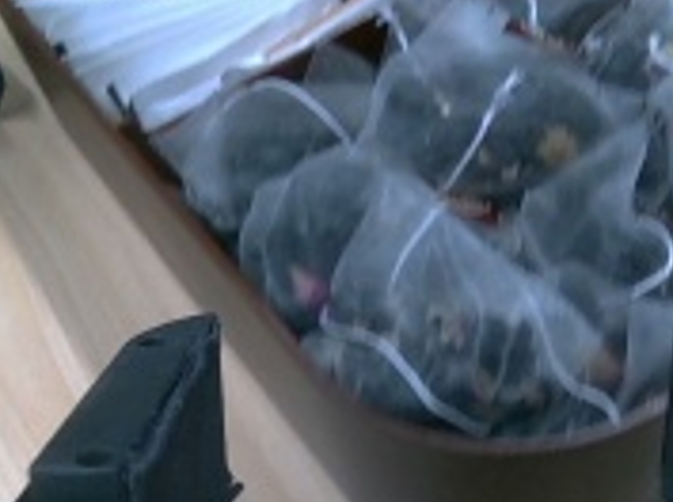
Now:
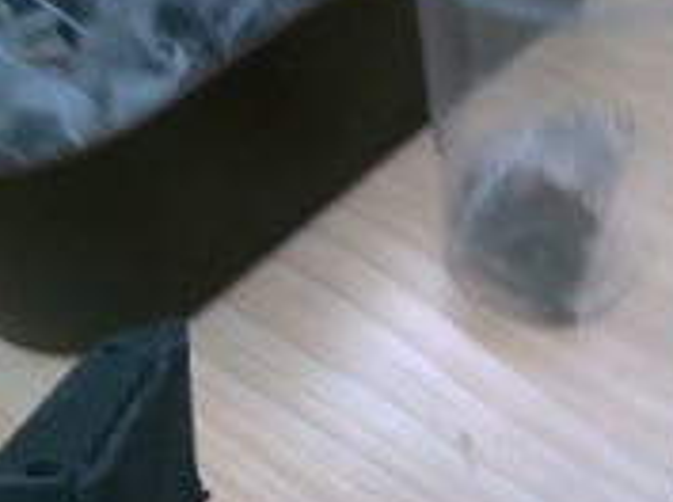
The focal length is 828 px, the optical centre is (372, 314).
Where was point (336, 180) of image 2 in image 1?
out of view
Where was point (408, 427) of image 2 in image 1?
out of view
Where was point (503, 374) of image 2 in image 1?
out of view
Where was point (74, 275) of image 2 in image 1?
out of view
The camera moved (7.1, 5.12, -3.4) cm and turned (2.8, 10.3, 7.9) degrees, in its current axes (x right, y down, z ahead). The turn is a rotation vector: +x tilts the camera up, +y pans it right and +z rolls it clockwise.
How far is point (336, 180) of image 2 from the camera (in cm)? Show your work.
Same point in image 1: out of view, so can't triangulate
Depth by eye ≈ 22.8 cm
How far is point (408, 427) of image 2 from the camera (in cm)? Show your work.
Same point in image 1: out of view, so can't triangulate
Depth by eye ≈ 19.2 cm
